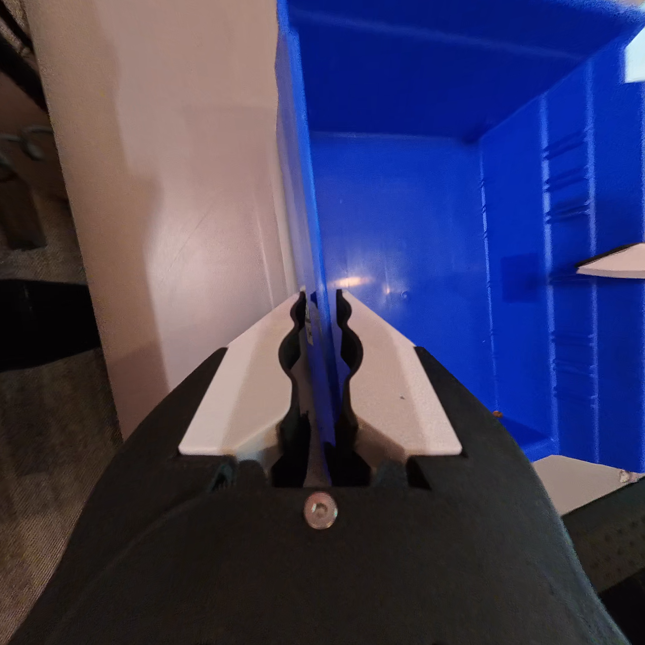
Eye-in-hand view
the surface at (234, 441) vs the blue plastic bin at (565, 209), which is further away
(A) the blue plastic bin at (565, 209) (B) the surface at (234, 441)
A
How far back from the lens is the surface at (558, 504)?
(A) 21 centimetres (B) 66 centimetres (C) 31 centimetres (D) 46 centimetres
C
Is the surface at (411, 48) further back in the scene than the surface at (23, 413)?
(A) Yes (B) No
B
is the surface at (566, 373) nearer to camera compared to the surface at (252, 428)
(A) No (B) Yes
A
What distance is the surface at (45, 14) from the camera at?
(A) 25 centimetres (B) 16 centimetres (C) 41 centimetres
B
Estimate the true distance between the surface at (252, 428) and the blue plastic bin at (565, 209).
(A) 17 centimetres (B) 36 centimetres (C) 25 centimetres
C
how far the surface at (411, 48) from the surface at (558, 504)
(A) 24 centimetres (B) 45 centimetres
B
